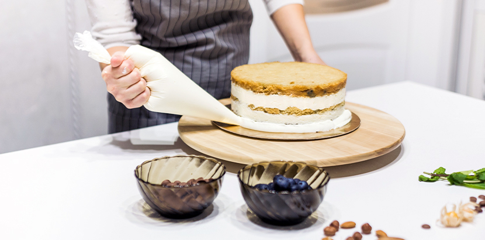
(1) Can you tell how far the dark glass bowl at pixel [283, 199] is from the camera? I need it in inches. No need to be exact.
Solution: Approx. 34 in
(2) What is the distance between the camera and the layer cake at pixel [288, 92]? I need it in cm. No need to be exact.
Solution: Approx. 114 cm
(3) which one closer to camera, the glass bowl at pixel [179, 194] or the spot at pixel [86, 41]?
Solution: The glass bowl at pixel [179, 194]
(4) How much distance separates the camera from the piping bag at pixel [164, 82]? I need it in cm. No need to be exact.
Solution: Approx. 109 cm
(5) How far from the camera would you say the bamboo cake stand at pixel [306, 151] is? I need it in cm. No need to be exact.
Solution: Approx. 106 cm
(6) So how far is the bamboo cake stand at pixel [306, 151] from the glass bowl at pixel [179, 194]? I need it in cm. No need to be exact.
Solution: Approx. 26 cm
